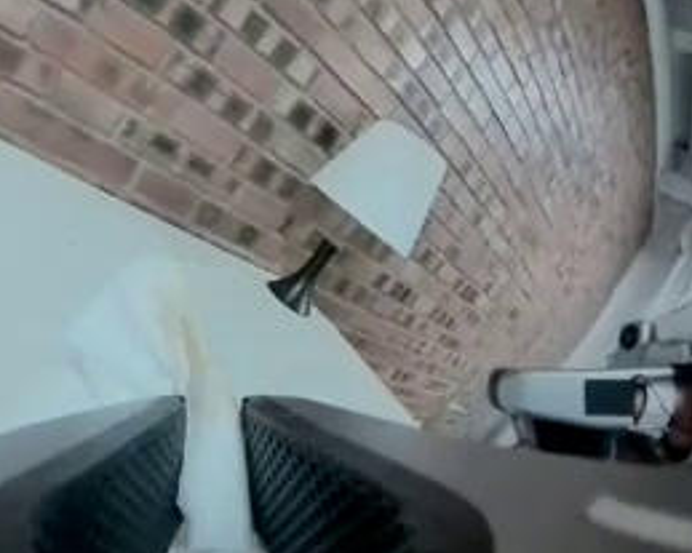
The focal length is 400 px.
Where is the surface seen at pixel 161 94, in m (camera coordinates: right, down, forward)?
(-0.260, -0.267, 0.508)

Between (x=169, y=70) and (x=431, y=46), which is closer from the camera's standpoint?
(x=169, y=70)

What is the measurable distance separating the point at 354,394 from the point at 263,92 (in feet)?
1.60

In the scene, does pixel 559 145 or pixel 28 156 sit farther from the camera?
pixel 559 145

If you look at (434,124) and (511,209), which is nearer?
(434,124)

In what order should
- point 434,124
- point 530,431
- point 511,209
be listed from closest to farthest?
point 530,431, point 434,124, point 511,209

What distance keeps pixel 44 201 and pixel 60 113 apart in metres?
0.16

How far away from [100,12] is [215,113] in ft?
0.78

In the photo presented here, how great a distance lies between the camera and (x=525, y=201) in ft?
4.53

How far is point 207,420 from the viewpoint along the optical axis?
0.11 metres

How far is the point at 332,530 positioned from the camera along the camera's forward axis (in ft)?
0.28

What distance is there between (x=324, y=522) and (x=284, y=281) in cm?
66.9

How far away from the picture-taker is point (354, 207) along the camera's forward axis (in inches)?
25.20

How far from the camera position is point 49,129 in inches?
16.93

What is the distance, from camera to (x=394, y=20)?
0.69 meters

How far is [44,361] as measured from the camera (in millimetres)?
216

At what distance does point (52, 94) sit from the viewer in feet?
1.33

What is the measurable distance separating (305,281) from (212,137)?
0.31 meters

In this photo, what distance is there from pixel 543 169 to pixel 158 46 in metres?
1.29

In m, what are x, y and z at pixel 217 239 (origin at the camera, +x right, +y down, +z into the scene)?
(-0.232, -0.065, 0.718)

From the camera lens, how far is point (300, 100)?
66.3cm

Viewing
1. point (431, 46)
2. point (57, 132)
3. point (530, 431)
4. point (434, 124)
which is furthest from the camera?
point (434, 124)

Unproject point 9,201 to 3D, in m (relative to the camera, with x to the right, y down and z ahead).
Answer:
(-0.337, -0.066, 0.310)
